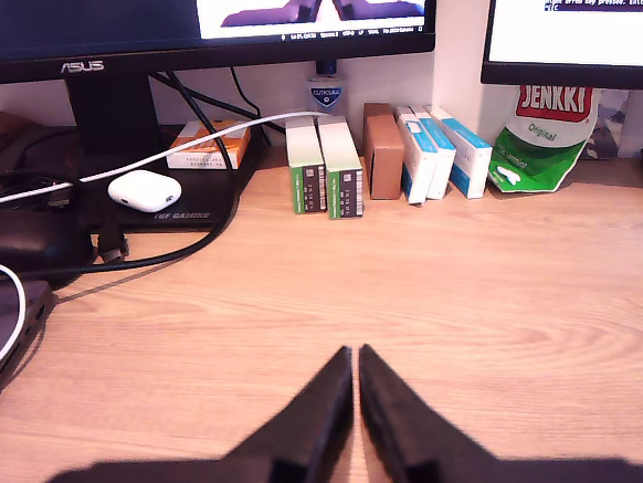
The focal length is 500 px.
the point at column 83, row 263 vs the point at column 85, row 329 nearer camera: The point at column 85, row 329
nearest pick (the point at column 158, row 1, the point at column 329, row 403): The point at column 329, row 403
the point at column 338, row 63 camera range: 579 millimetres
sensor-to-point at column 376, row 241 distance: 433 millimetres
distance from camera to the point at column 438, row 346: 314 millimetres
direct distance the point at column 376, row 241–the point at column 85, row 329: 233 millimetres
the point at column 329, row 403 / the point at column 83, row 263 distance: 376 millimetres
